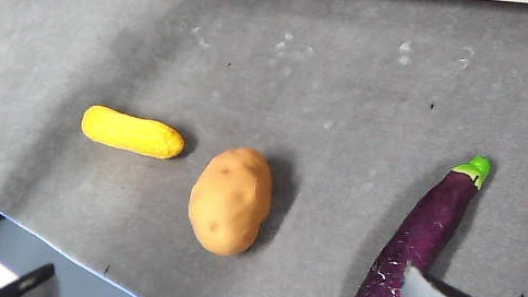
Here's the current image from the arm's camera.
Looking at the picture, what's the actual width of the potato located at x=229, y=201? In cm, please.
6.8 centimeters

What's the depth of the potato located at x=229, y=201 in this frame? In cm, please.
38.5 centimeters

